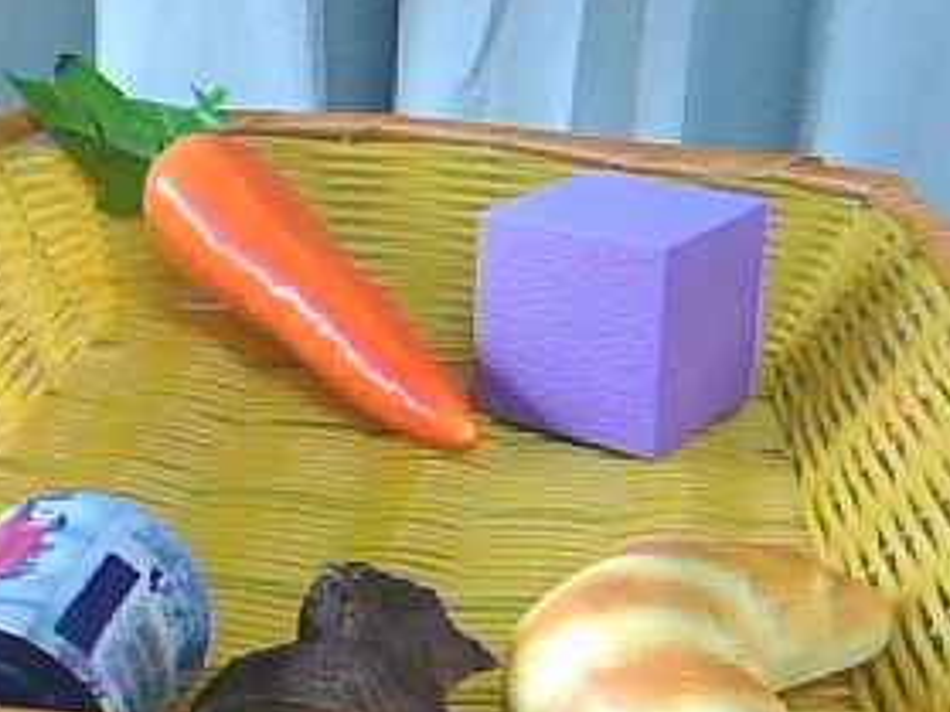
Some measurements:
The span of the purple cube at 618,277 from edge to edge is eight centimetres.
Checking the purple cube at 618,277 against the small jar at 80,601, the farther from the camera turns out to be the purple cube.
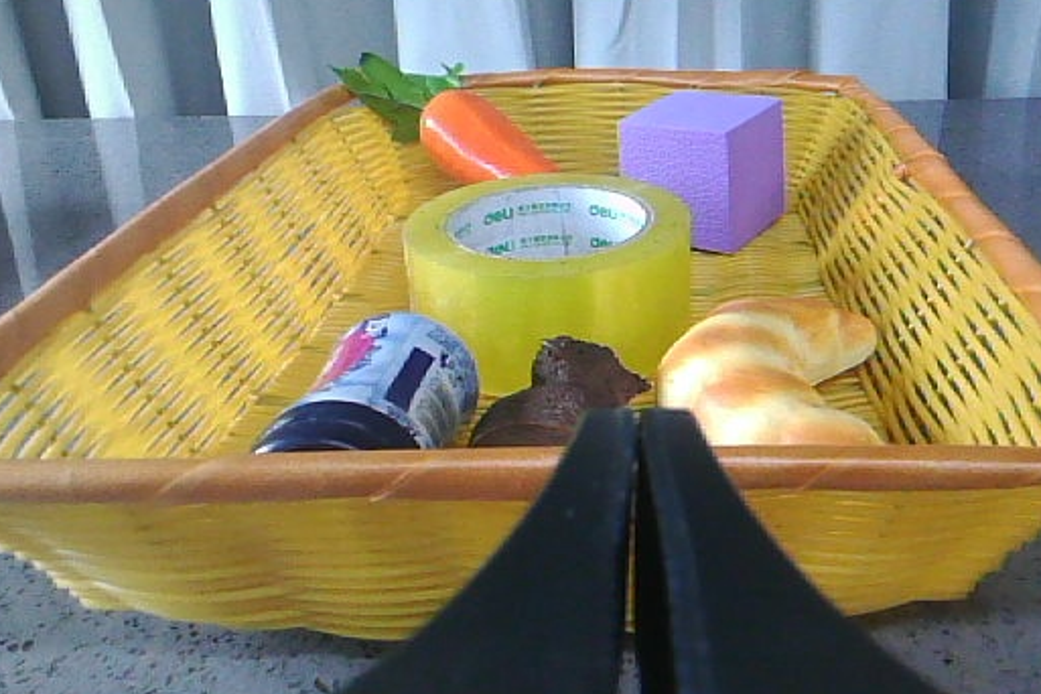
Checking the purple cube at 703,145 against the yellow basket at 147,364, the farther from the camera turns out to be the purple cube.
